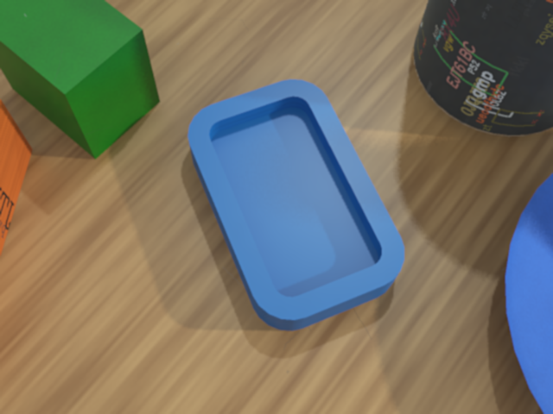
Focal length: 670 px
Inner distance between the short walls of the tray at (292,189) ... 75 millimeters
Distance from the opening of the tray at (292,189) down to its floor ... 8 millimeters
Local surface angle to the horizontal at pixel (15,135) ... 90°
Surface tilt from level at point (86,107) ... 90°
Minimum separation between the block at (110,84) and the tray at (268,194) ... 23 millimeters
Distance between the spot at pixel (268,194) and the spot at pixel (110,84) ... 70 millimeters
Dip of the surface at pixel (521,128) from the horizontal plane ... 90°
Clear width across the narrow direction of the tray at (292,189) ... 41 millimeters
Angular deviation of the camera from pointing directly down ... 24°
